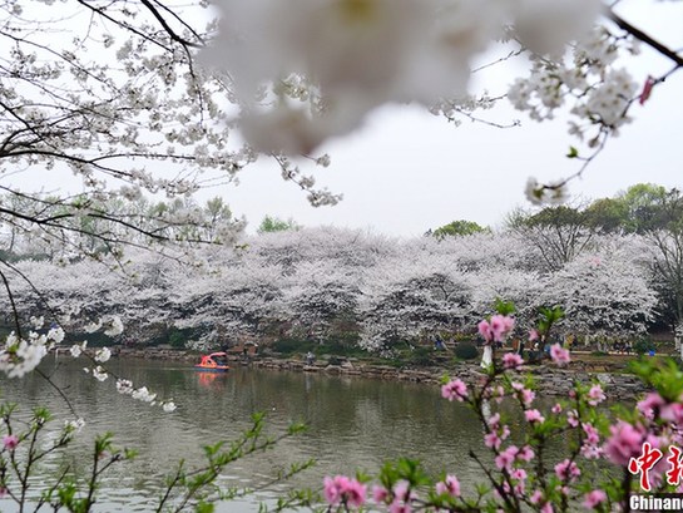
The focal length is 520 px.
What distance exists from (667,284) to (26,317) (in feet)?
104

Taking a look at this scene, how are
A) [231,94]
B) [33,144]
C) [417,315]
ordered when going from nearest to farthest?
[231,94]
[33,144]
[417,315]

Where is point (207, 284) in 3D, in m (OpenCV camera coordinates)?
(-6.59, 1.36, 25.33)

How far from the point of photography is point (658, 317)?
20623 mm

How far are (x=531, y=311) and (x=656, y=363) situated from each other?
18.5 metres

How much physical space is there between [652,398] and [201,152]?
331 centimetres

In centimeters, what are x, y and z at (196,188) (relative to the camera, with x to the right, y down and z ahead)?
(-111, -51, 392)

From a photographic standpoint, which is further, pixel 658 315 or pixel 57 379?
pixel 658 315

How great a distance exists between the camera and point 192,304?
1034 inches

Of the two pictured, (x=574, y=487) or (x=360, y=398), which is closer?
(x=574, y=487)

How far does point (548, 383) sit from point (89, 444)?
12.2 meters

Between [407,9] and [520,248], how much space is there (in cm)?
2563

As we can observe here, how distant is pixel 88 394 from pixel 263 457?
7.03 metres

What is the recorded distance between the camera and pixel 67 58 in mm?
3243

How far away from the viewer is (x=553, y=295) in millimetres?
18050

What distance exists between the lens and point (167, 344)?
84.9 ft

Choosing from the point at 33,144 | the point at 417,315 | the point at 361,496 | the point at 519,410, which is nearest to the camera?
the point at 361,496

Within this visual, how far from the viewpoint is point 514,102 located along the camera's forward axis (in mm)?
1458

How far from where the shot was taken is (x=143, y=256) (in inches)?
1218

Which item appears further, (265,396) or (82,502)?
(265,396)

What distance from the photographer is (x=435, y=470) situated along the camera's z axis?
295 inches

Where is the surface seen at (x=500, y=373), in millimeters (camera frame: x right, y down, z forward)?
(557, 409, 1840)

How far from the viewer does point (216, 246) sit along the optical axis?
336 centimetres
